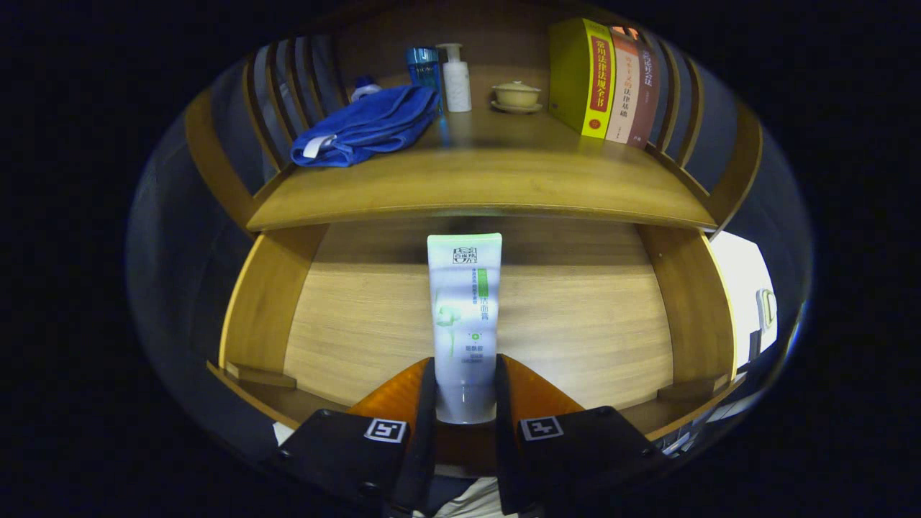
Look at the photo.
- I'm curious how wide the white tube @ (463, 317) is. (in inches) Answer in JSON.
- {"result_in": 1.3}
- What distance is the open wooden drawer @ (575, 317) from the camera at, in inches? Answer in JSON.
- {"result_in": 9.7}
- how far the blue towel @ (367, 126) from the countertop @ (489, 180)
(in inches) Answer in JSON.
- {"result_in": 6.3}
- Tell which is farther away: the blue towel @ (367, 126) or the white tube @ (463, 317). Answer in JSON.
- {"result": "blue towel"}
